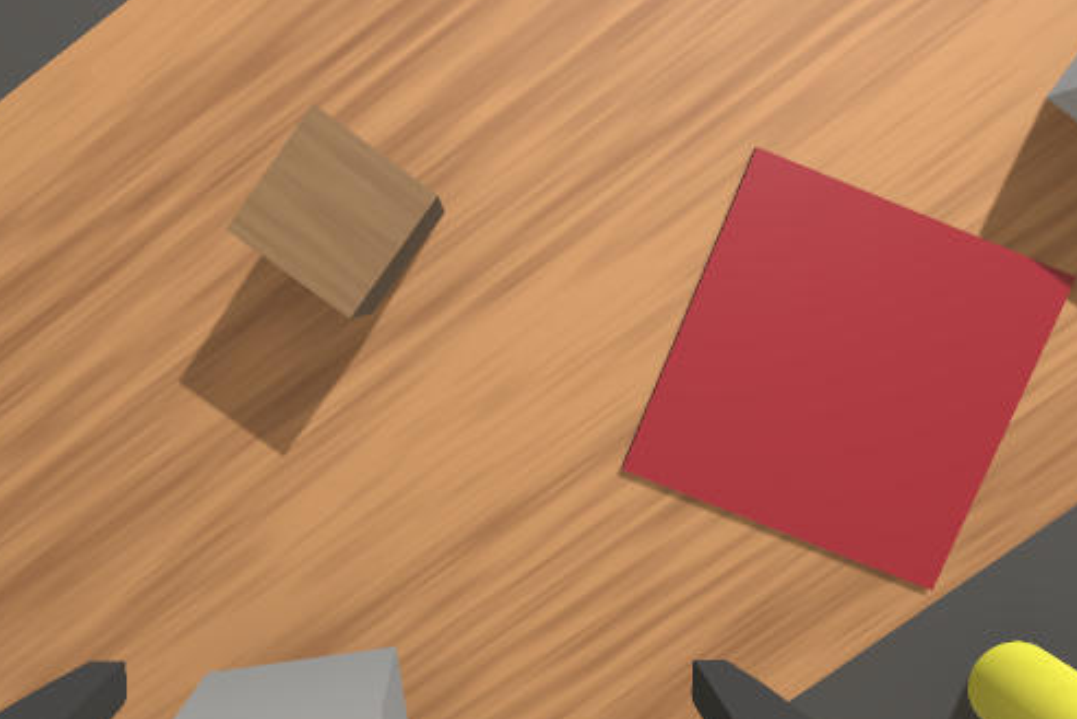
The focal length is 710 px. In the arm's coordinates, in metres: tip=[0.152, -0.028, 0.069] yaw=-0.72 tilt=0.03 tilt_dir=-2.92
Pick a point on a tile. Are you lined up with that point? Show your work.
Tile: at (846, 370)
Going straight down, the gripper lands at: (439, 513)
Error right in the image ≈ 0.130 m
Error up in the image ≈ 0.047 m
Image right, in the arm's axes = (cos(yaw), sin(yaw)) = (cos(-0.72), sin(-0.72)) = (0.752, -0.659)
Image up, in the arm's axes = (-sin(yaw), cos(yaw)) = (0.659, 0.752)
Move = error right × image right + error up × image up = 0.130 × (0.752, -0.659) + 0.047 × (0.659, 0.752) = (0.129, -0.050) m
New position = tip + move = (0.152, -0.028) + (0.129, -0.050) = (0.281, -0.078) m
Length of the move = √(0.129² + (-0.050)²) = 0.138 m
Lined up (within 0.02 m)? 0.138 ≥ 0.02, so no
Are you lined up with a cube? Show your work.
Cube: at (337, 215)
Going straight down, the gripper lands at: (439, 513)
Error right in the image ≈ -0.024 m
Error up in the image ≈ 0.092 m
Image right, in the arm's axes = (cos(yaw), sin(yaw)) = (cos(-0.72), sin(-0.72)) = (0.752, -0.659)
Image up, in the arm's axes = (-sin(yaw), cos(yaw)) = (0.659, 0.752)
Move = error right × image right + error up × image up = -0.024 × (0.752, -0.659) + 0.092 × (0.659, 0.752) = (0.043, 0.085) m
New position = tip + move = (0.152, -0.028) + (0.043, 0.085) = (0.195, 0.057) m
Length of the move = √(0.043² + 0.085²) = 0.095 m
Lined up (within 0.02 m)? 0.095 ≥ 0.02, so no
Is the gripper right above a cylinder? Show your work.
Cylinder: at (1036, 709)
Going straight down, the gripper lands at: (439, 513)
Error right in the image ≈ 0.177 m
Error up in the image ≈ -0.051 m
Image right, in the arm's axes = (cos(yaw), sin(yaw)) = (cos(-0.72), sin(-0.72)) = (0.752, -0.659)
Image up, in the arm's axes = (-sin(yaw), cos(yaw)) = (0.659, 0.752)
Move = error right × image right + error up × image up = 0.177 × (0.752, -0.659) + (-0.051) × (0.659, 0.752) = (0.099, -0.155) m
New position = tip + move = (0.152, -0.028) + (0.099, -0.155) = (0.251, -0.183) m
Length of the move = √(0.099² + (-0.155)²) = 0.184 m
Lined up (within 0.02 m)? 0.184 ≥ 0.02, so no
